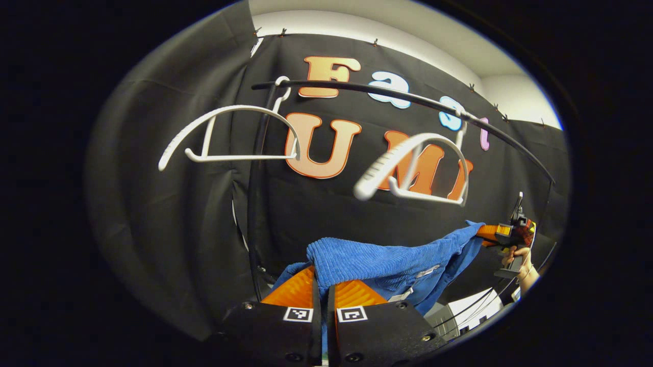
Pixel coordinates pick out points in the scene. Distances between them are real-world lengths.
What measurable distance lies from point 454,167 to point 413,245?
0.563m

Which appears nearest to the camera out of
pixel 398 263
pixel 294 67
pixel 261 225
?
pixel 398 263

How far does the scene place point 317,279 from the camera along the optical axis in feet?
0.339

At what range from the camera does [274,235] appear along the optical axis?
84.5 centimetres

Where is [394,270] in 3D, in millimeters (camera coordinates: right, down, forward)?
(63, 91, 126)

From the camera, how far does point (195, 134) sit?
41.4cm

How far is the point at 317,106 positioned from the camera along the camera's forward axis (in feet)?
2.028

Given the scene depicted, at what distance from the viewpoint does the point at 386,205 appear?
727 millimetres

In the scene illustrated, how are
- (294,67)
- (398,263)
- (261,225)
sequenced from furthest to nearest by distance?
(261,225), (294,67), (398,263)

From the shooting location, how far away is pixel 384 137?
0.659 meters

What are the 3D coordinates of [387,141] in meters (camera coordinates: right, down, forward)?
(0.270, -0.225, 0.664)

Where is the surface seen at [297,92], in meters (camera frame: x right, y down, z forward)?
(-0.130, -0.470, 0.603)

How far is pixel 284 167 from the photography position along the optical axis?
28.13 inches

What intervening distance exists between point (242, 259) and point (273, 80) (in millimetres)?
1114

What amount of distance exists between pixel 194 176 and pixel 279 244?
619 mm

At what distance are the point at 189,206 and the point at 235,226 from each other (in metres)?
0.348

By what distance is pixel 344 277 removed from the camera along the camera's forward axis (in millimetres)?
106

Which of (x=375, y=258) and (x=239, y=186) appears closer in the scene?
(x=375, y=258)

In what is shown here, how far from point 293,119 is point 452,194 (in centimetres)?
99.0

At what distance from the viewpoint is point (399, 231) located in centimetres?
76.8

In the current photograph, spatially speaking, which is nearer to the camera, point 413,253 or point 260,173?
point 413,253

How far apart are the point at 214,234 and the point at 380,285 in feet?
2.401

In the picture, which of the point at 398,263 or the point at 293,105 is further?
the point at 293,105
